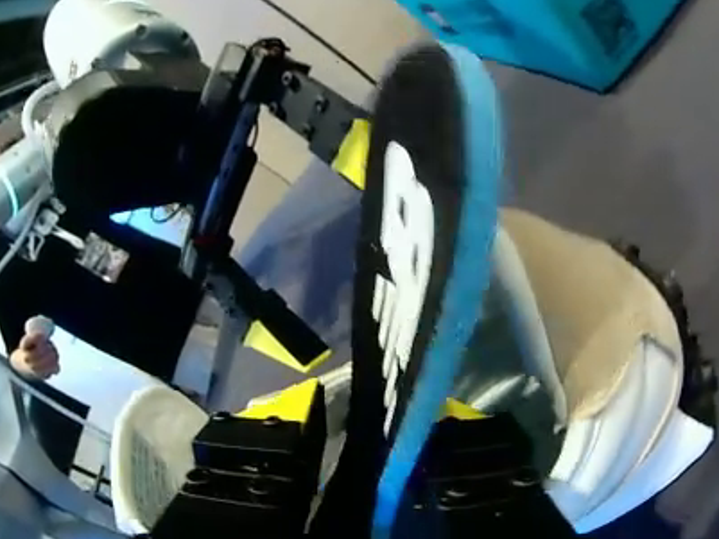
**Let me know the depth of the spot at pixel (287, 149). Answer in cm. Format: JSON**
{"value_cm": 181.5}

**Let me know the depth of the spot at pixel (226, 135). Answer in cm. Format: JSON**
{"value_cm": 16.0}

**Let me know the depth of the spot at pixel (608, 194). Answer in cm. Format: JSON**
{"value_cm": 18.0}

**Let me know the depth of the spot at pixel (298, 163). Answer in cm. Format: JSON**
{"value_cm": 188.0}

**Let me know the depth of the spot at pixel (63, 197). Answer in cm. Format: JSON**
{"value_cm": 12.5}

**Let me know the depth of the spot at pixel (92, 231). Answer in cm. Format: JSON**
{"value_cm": 78.5}

